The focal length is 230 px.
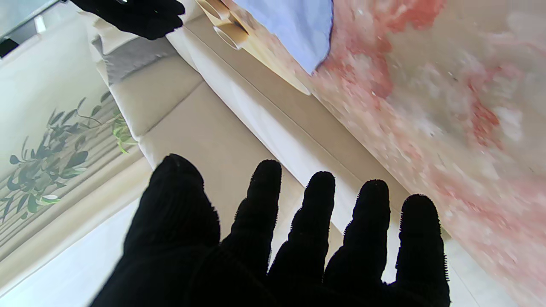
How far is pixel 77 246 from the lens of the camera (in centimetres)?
48.4

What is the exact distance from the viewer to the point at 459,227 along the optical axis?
304mm

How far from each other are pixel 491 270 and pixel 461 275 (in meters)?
0.042

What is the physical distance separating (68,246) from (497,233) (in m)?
0.729

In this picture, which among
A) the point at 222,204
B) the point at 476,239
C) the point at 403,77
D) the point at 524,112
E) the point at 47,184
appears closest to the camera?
the point at 524,112

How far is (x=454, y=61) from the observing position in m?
0.168

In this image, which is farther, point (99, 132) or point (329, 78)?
point (99, 132)

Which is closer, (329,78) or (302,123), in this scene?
(329,78)

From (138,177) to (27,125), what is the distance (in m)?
0.443

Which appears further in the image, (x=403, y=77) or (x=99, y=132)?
(x=99, y=132)

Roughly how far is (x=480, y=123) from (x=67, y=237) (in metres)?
0.715

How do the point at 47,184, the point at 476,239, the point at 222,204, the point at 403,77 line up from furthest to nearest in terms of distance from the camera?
the point at 47,184 → the point at 222,204 → the point at 476,239 → the point at 403,77

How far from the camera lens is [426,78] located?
200 millimetres

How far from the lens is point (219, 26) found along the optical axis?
644 millimetres

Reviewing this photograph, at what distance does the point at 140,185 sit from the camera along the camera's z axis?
503 millimetres

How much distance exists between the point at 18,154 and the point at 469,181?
3.136ft

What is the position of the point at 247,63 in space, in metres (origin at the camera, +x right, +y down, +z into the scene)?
(-0.072, -0.239, 0.592)

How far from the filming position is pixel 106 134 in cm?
58.1

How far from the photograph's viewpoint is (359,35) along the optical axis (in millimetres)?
240

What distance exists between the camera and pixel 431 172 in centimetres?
28.3

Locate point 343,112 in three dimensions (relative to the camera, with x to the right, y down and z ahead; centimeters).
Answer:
(11.3, -7.6, 39.4)

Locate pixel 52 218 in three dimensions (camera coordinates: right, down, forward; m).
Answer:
(-0.505, 0.138, 0.518)

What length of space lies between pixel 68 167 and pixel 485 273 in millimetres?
843
